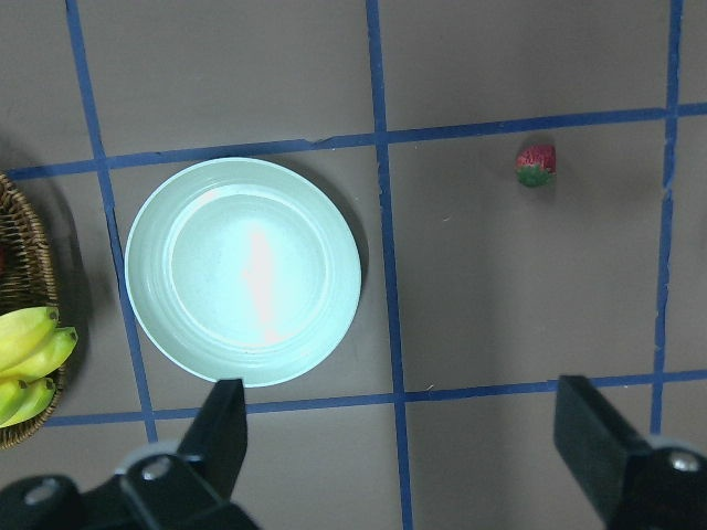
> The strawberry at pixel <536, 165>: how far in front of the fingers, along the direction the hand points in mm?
269mm
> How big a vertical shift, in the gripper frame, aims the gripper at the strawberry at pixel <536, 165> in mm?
Up by 63mm
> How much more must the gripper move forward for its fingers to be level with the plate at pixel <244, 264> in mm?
288mm
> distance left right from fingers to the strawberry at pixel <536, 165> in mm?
Right by 119mm
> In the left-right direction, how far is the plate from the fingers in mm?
Left by 120mm
